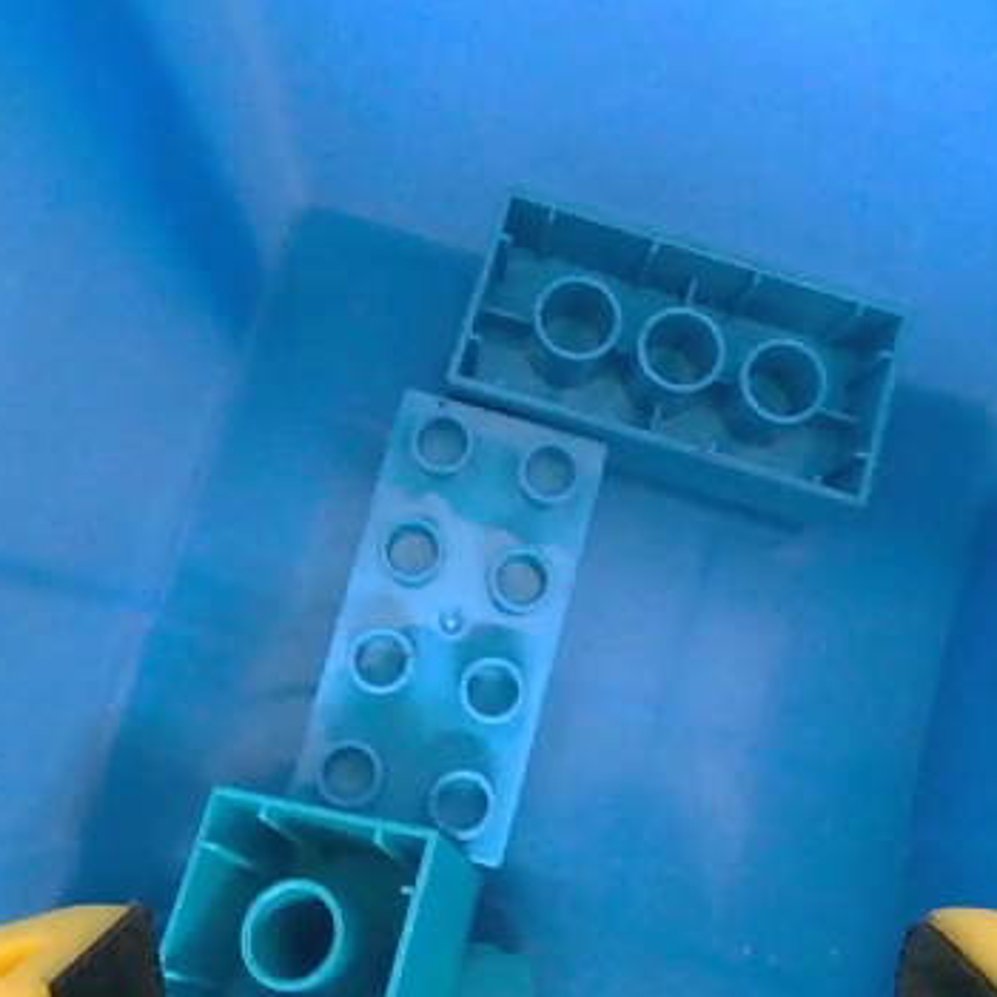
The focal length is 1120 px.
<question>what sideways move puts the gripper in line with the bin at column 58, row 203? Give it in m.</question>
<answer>0.047 meters to the left.</answer>
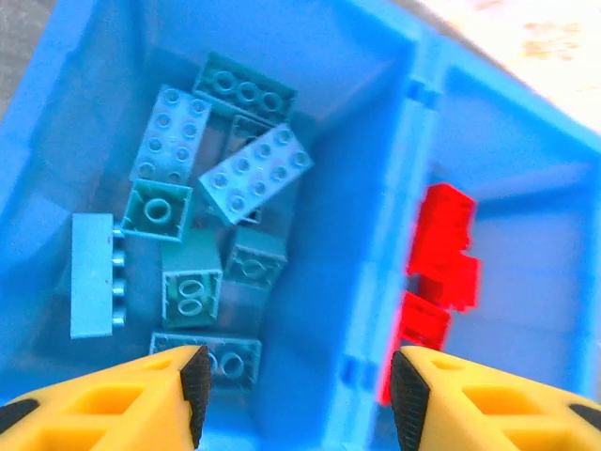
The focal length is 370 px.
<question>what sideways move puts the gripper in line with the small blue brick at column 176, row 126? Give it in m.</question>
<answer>0.075 meters to the left.</answer>
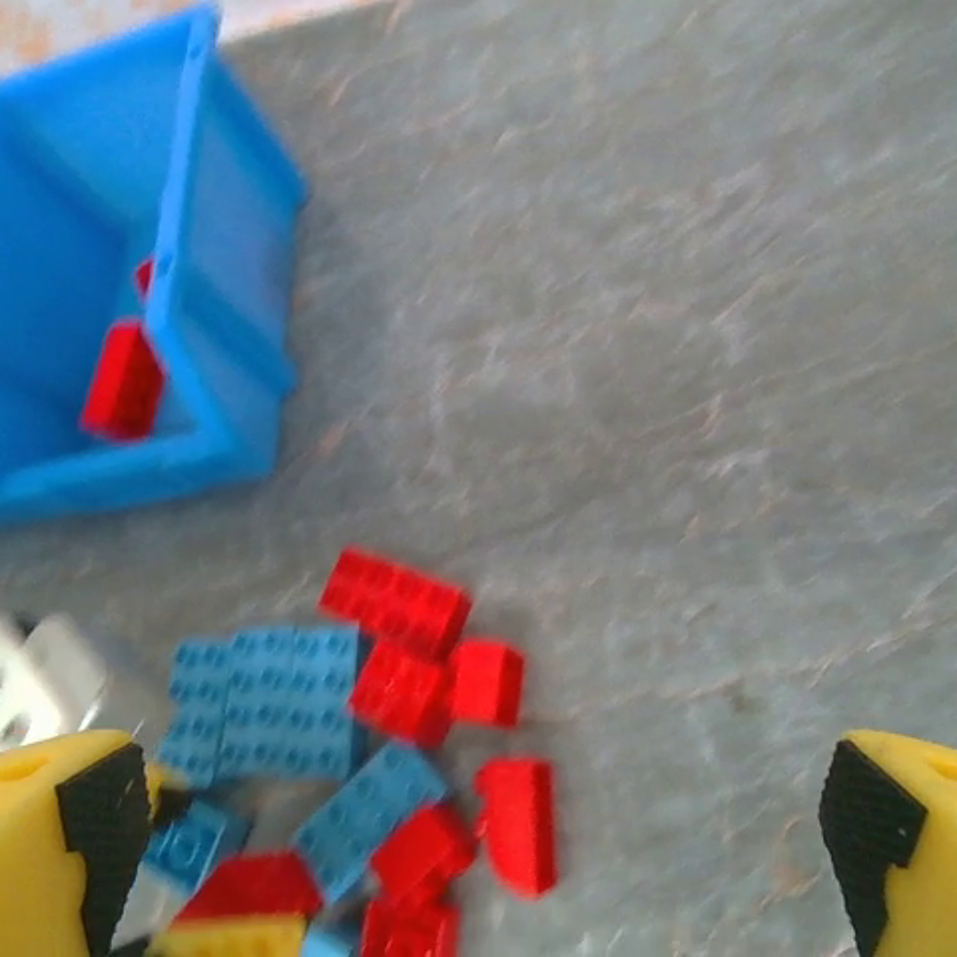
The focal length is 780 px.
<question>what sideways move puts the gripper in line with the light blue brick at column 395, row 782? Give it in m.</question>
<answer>0.035 meters to the left.</answer>
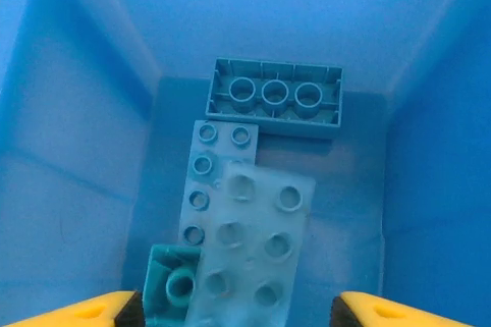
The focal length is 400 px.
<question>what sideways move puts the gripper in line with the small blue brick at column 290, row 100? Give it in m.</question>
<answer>0.025 meters to the right.</answer>
